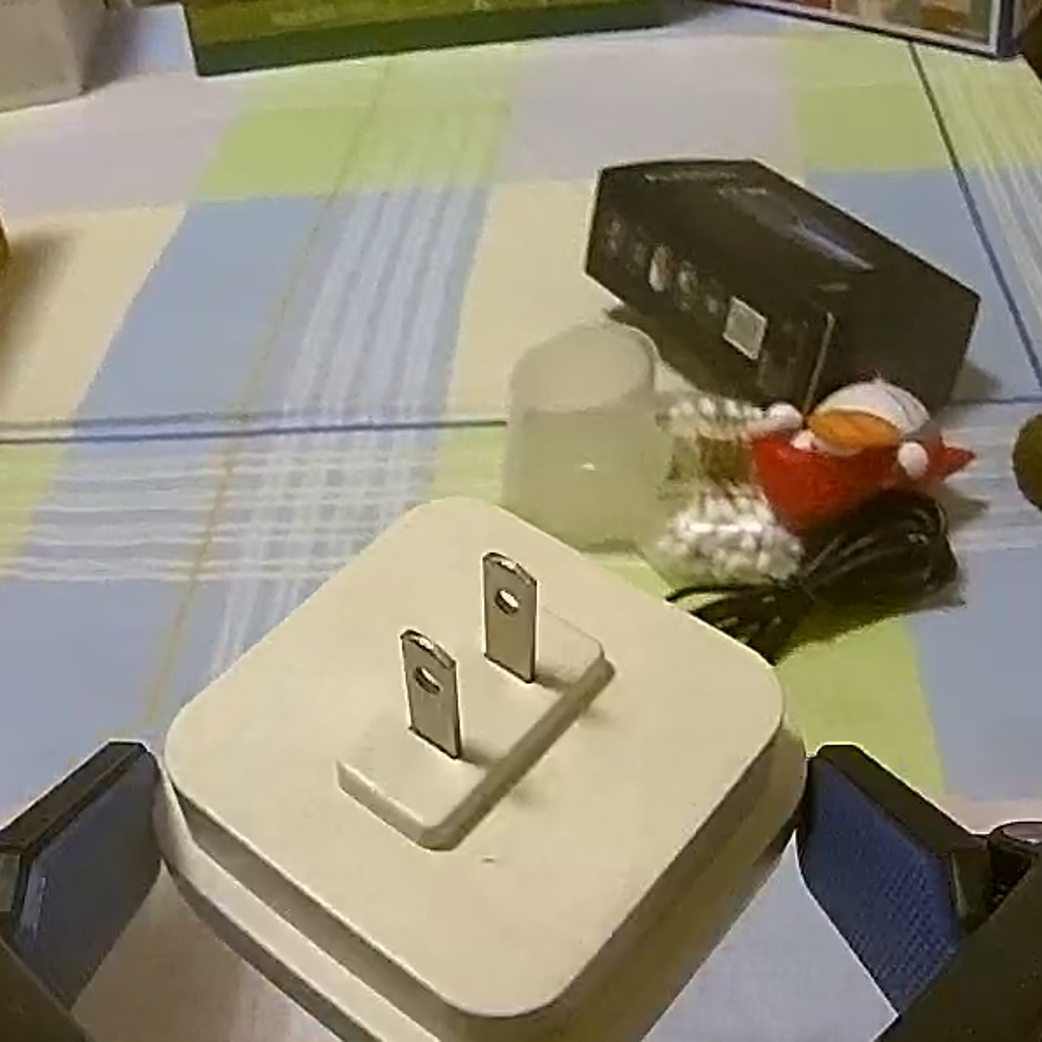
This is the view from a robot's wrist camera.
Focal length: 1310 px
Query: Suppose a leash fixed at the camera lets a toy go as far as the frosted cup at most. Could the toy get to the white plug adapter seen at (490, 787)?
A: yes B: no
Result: A
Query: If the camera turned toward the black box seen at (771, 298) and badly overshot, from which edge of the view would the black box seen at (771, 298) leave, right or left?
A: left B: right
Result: A
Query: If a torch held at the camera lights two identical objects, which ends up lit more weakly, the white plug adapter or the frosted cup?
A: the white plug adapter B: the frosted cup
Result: B
